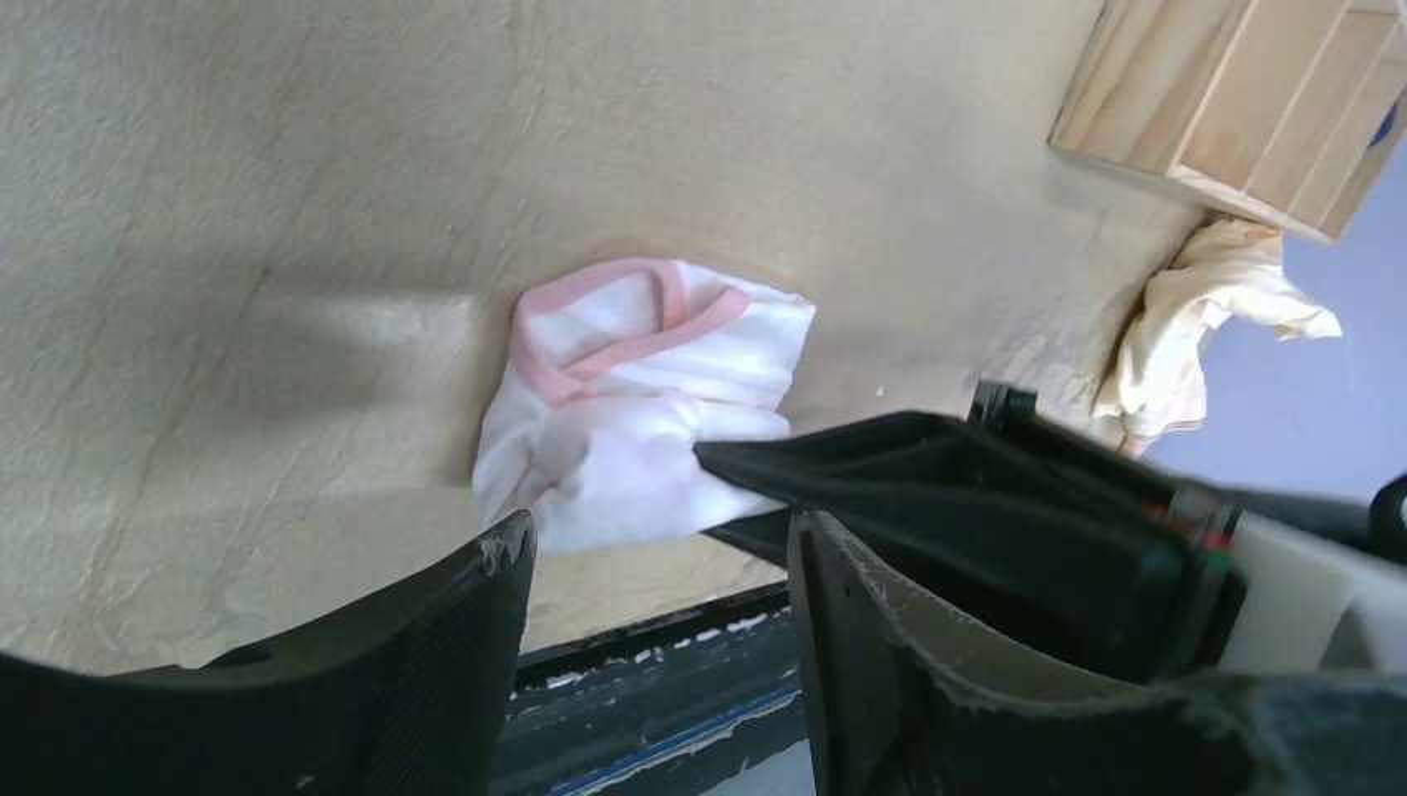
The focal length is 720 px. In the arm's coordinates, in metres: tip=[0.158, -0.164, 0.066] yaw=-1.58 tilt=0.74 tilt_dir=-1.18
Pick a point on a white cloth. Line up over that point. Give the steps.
White cloth: pixel (652, 344)
Spot straight below the gripper: (572, 436)
Gap right in the picture ~ 0.032 m
Gap up in the picture ~ 0.011 m
Picture right, in the arm's axes = (cos(yaw), sin(yaw)) = (cos(-1.58), sin(-1.58)) = (-0.009, -1.000)
Picture up, in the arm's axes = (-sin(yaw), cos(yaw)) = (1.000, -0.009)
Move = gap right * picture right + gap up * picture up = 0.032 * (-0.009, -1.000) + 0.011 * (1.000, -0.009) = (0.011, -0.032) m
Target = tip + move = (0.158, -0.164) + (0.011, -0.032) = (0.169, -0.196) m
Distance to move = sqrt(0.011**2 + (-0.032)**2) = 0.034 m
Lined up to begin with (within 0.02 m)? 0.034 >= 0.02, so no
